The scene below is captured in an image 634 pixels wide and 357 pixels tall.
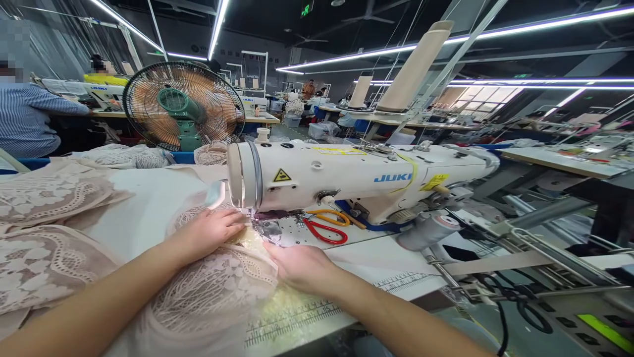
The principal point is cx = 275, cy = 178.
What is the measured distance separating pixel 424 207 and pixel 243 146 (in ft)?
1.320

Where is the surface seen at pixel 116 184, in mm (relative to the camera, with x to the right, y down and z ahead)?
(-420, 21, 412)

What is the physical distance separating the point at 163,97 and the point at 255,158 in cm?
60.0

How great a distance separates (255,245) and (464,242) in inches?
18.21

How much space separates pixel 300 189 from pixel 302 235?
0.213 m

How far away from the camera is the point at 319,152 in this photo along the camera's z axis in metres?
0.211

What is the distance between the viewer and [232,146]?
18.0 cm

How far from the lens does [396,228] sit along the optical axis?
38.1 centimetres

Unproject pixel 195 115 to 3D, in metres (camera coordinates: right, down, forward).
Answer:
(-0.333, -0.348, 0.652)

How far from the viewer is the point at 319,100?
13.637 feet

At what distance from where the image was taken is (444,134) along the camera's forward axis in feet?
11.008

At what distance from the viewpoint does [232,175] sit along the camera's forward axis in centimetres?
16.5

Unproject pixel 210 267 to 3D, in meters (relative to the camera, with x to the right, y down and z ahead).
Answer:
(-0.098, 0.178, 0.235)

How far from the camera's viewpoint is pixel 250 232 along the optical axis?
12.88 inches

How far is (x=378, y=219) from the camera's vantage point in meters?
0.337

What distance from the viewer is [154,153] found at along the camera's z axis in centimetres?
60.2
